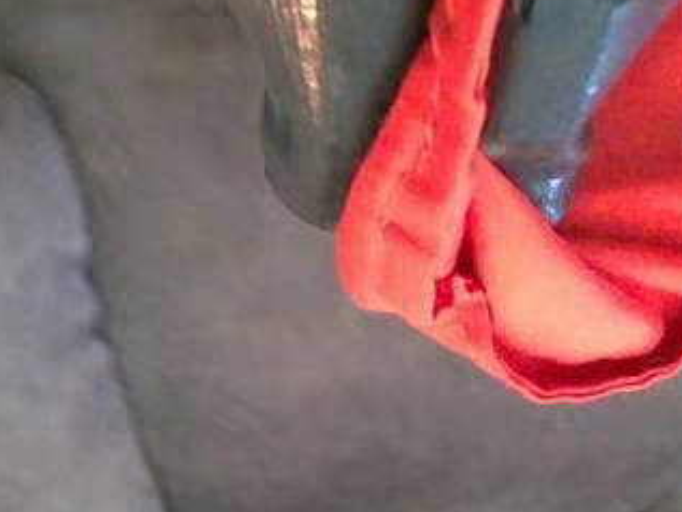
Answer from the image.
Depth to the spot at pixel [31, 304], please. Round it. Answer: 43 centimeters
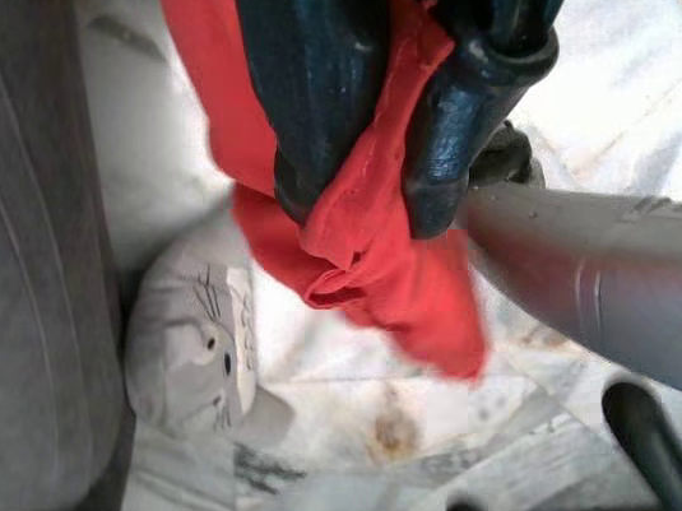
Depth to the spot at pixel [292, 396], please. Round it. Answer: 102 centimeters
